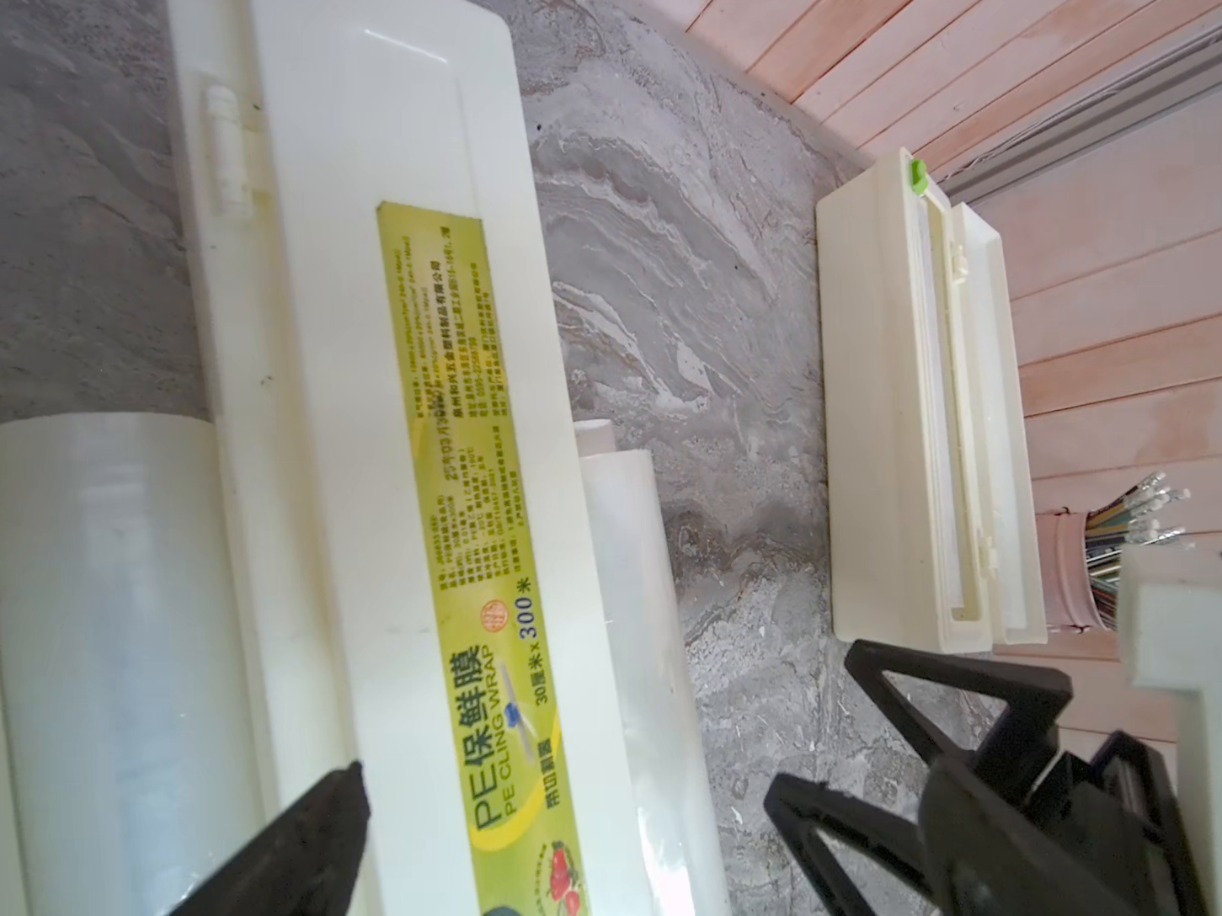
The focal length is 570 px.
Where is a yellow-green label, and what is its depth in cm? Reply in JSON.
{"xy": [444, 312], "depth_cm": 15.2}
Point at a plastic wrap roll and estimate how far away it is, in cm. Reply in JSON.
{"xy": [101, 491], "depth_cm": 13.7}
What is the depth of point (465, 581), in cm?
14.7
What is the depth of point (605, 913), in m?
0.160
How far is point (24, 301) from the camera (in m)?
0.165
